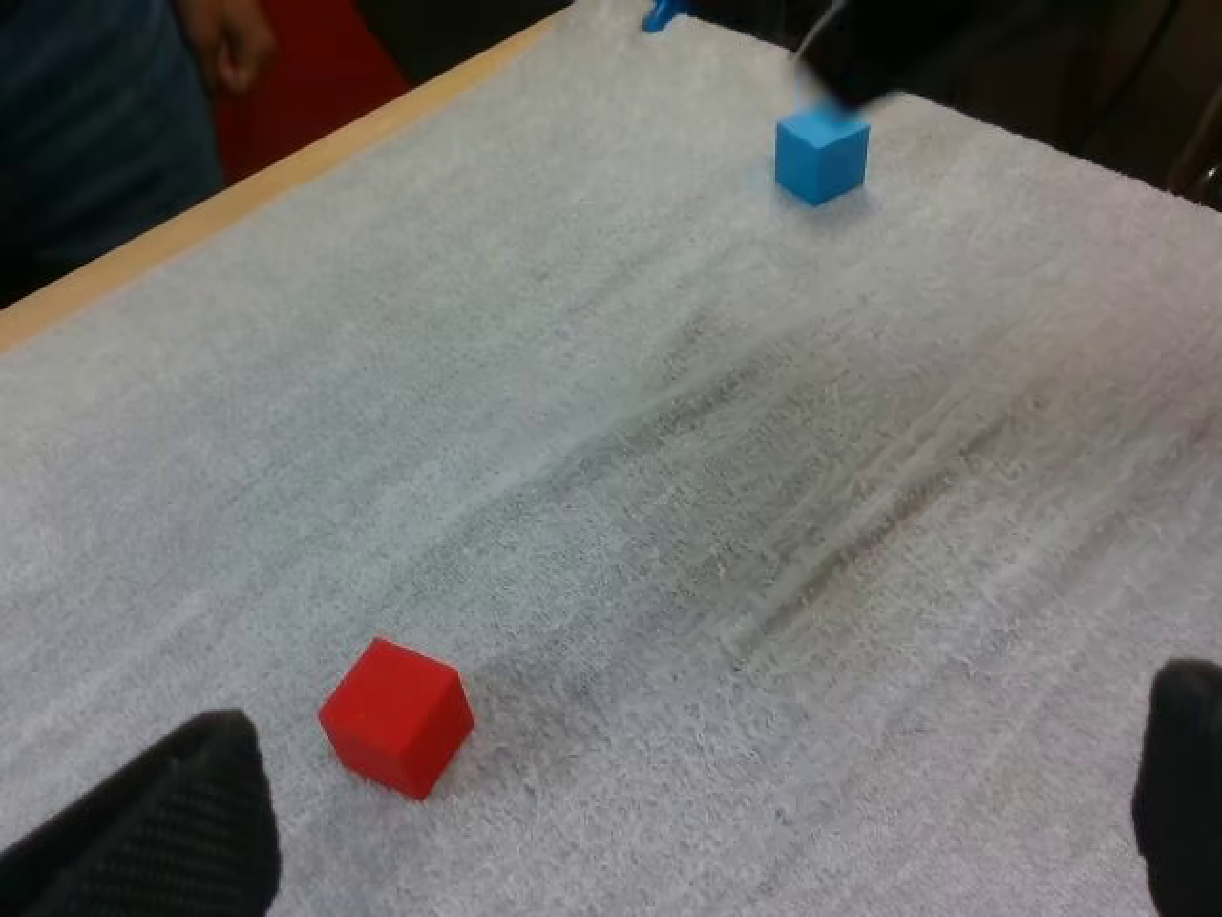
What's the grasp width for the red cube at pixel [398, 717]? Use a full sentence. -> A gripper closing on the red cube at pixel [398, 717] needs an opening of about 5 centimeters.
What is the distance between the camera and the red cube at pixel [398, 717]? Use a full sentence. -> In camera coordinates, the red cube at pixel [398, 717] has a depth of 44 centimeters.
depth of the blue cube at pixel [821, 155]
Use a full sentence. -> Measured from the camera, the blue cube at pixel [821, 155] is 68 centimeters away.
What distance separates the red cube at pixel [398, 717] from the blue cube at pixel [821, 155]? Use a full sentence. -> As the crow flies, the red cube at pixel [398, 717] to the blue cube at pixel [821, 155] is 42 centimeters.
